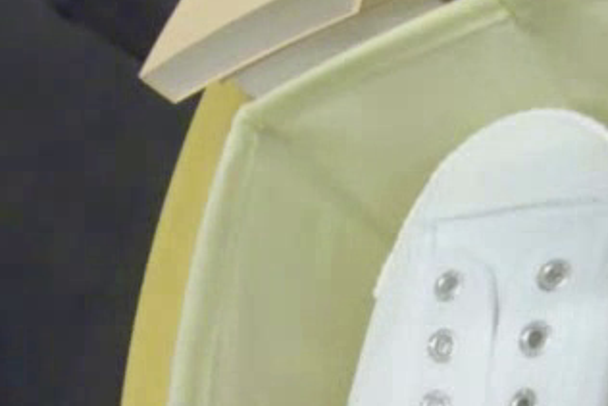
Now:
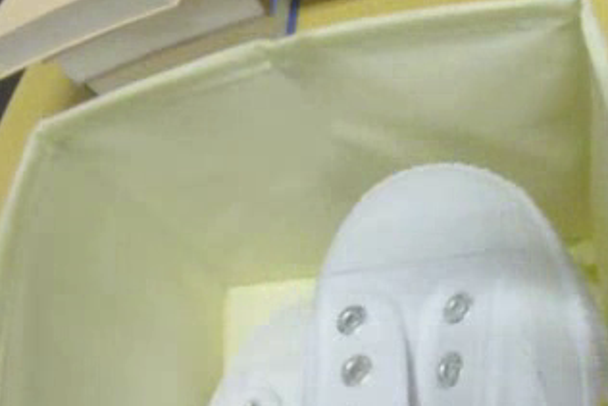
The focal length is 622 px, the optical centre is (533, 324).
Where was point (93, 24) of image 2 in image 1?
[269, 39]
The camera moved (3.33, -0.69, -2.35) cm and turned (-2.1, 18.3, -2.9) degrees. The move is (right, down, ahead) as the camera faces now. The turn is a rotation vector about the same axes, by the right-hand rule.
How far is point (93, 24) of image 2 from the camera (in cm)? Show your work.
Same point in image 1: (269, 39)
Lens distortion: too large to triangulate
Depth by eye: about 25.6 cm
